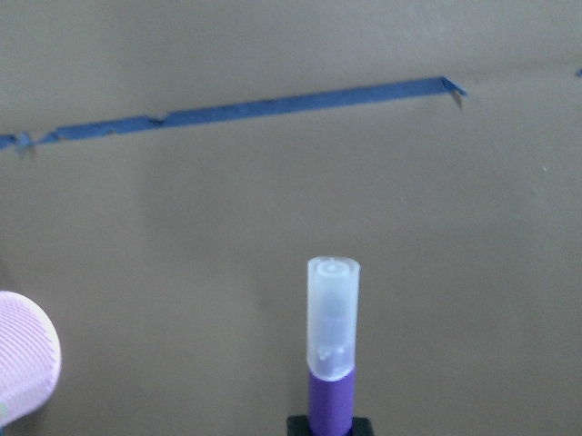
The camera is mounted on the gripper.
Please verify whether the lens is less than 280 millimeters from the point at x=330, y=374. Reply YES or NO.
YES
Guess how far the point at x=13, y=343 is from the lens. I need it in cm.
24.5
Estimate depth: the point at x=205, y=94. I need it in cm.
26.3
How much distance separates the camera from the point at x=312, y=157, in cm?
25.2
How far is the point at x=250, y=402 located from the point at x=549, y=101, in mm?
245
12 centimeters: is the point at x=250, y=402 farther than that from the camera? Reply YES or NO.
YES
